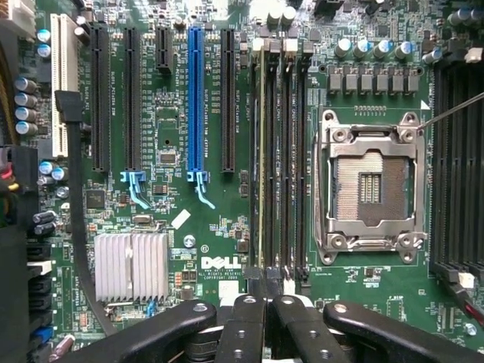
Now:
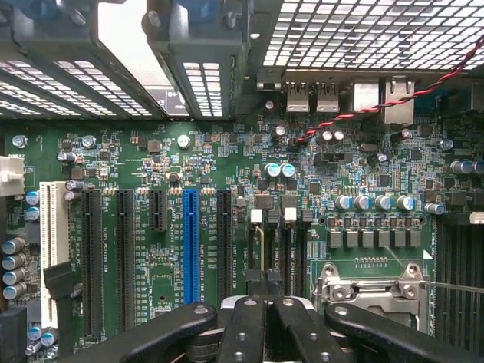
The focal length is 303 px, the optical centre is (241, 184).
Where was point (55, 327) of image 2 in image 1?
[65, 155]
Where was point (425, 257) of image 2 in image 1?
[422, 107]
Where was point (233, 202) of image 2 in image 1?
[236, 47]
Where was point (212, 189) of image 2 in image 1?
[216, 35]
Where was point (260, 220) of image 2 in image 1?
[261, 50]
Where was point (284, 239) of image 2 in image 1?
[285, 83]
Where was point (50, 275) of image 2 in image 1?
[61, 97]
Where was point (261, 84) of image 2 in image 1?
out of view
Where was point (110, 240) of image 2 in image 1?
[117, 84]
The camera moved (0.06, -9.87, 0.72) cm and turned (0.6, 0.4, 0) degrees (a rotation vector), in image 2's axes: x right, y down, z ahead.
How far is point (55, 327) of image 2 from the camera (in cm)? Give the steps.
Match in image 1: (65, 155)
Lens distortion: small
Without the rotation = (65, 155) rotated by (-0.6, -0.4, 0) degrees = (62, 158)
Disparity in y = 158 - 327 = -169 px
Pixels from centre = 158 - 184 = -26 px
Depth = (focal length * move down - pixels from centre * move ahead) / disparity = (303 * (-9.87) - (-26) * 0.72) / (-169) = (-2990.61 - (-18.72)) / (-169) = -2971.89 / (-169) = 17.6 cm
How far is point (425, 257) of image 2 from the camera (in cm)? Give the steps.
Match in image 1: (422, 107)
Lens distortion: small
Without the rotation = (422, 107) rotated by (-0.6, -0.4, 0) degrees = (419, 111)
Disparity in y = 111 - 257 = -146 px
Pixels from centre = 111 - 184 = -73 px
Depth = (focal length * move down - pixels from centre * move ahead) / disparity = (303 * (-9.87) - (-73) * 0.72) / (-146) = (-2990.61 - (-52.56)) / (-146) = -2938.05 / (-146) = 20.1 cm
